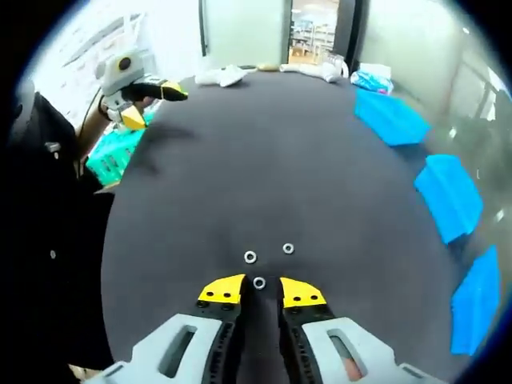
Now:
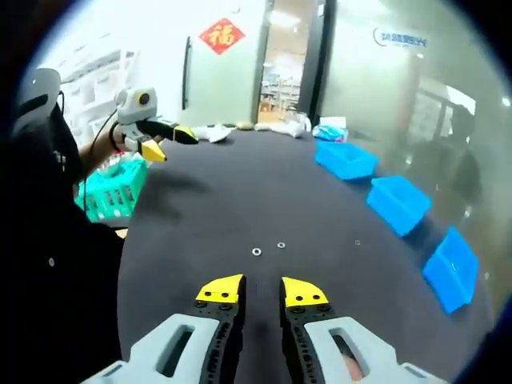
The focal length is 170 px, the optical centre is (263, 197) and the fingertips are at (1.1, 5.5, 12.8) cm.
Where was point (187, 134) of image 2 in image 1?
[176, 90]
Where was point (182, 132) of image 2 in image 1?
[171, 88]
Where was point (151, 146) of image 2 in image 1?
[130, 115]
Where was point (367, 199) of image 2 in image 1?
[416, 180]
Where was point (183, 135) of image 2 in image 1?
[172, 92]
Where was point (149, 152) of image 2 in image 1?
[129, 121]
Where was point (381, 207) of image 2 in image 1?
[431, 196]
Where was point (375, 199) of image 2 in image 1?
[426, 183]
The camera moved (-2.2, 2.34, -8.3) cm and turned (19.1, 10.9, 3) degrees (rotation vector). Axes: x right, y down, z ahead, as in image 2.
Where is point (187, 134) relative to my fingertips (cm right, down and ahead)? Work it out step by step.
Same point in image 1: (176, 90)
Lens distortion: too large to triangulate
Depth ≈ 26.3 cm
Right of the camera ≈ -13.5 cm
Down from the camera ≈ -11.3 cm
Offset = (right, down, depth) - fingertips = (-13.5, -11.3, 26.3) - (1.1, 5.5, 12.8) = (-14.6, -16.8, 13.5) cm
Between the fingers? no
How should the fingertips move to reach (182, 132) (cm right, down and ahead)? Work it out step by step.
Same point in image 1: (171, 88)
Lens distortion: too large to triangulate
Depth ≈ 26.2 cm
Right of the camera ≈ -14.5 cm
Down from the camera ≈ -11.7 cm
Offset = (right, down, depth) - fingertips = (-14.5, -11.7, 26.2) - (1.1, 5.5, 12.8) = (-15.6, -17.2, 13.4) cm
Between the fingers? no
